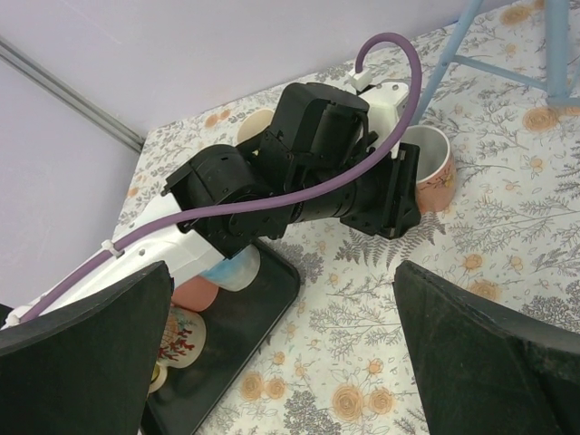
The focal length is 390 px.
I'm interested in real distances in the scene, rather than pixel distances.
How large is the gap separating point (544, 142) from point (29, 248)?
3.043ft

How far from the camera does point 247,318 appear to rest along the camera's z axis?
1.980 feet

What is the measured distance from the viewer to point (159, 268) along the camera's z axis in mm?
136

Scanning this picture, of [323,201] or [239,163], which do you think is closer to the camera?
[239,163]

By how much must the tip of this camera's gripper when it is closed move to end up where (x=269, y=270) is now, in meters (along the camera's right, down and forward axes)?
(-0.030, 0.064, 0.474)

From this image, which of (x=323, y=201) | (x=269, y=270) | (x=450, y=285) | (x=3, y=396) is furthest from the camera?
(x=269, y=270)

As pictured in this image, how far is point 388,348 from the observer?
0.48 metres

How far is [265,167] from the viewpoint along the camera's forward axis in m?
0.33

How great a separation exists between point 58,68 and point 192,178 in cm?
74.9

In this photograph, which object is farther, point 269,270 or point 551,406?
point 269,270

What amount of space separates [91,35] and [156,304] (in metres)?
0.82

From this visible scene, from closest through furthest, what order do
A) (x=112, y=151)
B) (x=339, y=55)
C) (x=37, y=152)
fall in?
(x=339, y=55) → (x=37, y=152) → (x=112, y=151)

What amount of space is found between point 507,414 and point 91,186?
1022 mm

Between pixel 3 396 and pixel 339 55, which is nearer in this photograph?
pixel 3 396

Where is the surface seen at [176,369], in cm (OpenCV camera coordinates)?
(-18.6, 24.9, 63.3)

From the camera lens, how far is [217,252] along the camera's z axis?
0.31 m

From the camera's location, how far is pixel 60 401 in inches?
2.96

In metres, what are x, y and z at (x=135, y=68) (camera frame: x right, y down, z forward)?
(-0.330, -0.318, 0.830)

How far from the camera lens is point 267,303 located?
59.7cm

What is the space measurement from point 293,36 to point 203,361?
1.926ft

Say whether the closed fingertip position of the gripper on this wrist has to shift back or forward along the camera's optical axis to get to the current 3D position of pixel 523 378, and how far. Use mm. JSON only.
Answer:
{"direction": "back", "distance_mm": 81}

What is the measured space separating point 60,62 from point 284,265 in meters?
0.68

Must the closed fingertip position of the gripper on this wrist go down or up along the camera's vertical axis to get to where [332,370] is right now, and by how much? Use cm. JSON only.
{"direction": "down", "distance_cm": 17.6}

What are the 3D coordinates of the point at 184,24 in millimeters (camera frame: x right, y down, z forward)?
(-195, -356, 721)

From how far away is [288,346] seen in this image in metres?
0.55

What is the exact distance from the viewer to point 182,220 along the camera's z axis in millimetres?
286

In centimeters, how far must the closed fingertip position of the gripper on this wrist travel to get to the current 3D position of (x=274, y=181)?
17.1
